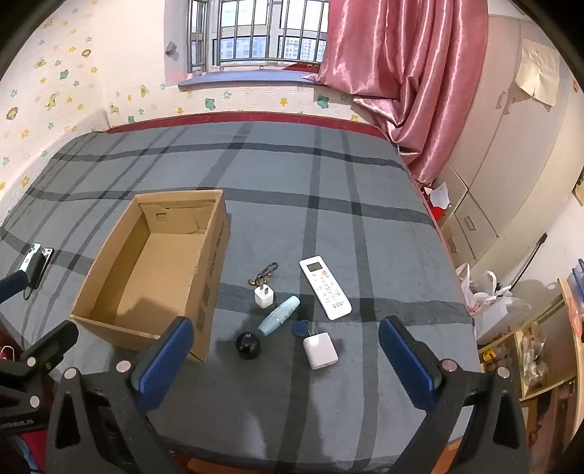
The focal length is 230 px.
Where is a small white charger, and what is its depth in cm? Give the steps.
Pixel: (264, 293)
Endpoints: (258, 286), (269, 305)
Apparent size = √((269 − 258)² + (305 − 286)²) = 22 px
True size ≈ 3.8 cm
Depth = focal length × true size / apparent size = 230 × 3.8 / 22 = 39.7 cm
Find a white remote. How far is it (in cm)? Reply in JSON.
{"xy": [333, 300], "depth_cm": 38.6}
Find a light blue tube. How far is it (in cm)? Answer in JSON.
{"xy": [276, 318], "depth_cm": 35.3}
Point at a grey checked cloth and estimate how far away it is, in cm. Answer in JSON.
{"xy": [307, 191], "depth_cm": 60.6}
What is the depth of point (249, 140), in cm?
79.1
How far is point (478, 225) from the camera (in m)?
0.870
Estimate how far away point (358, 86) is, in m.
0.928
